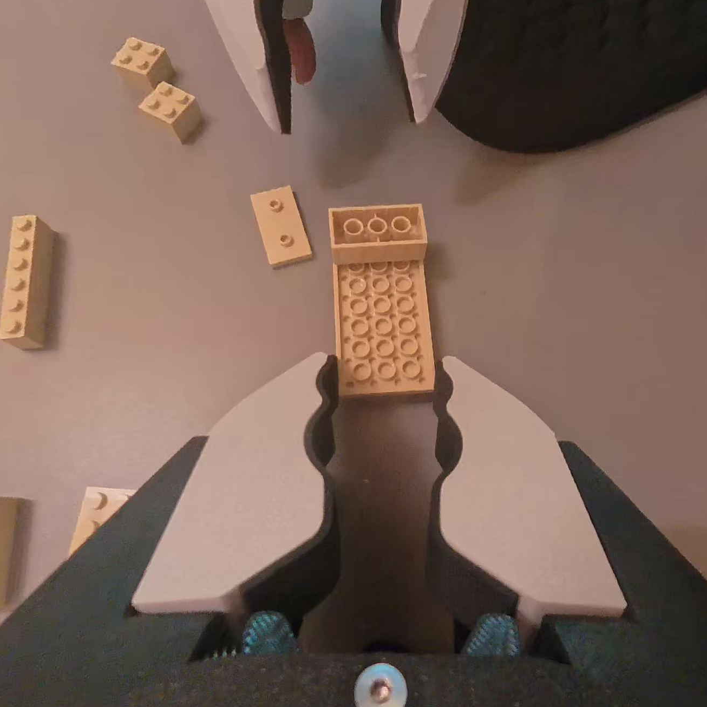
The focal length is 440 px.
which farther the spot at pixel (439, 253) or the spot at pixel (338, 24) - The spot at pixel (338, 24)
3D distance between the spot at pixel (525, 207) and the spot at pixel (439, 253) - 4.1 centimetres
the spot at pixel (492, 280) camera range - 16.5 centimetres
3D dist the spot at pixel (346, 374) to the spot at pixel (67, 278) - 11.3 centimetres
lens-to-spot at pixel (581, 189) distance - 17.8 centimetres
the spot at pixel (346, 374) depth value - 14.6 centimetres
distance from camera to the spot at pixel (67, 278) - 17.5 centimetres
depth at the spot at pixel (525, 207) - 17.6 centimetres
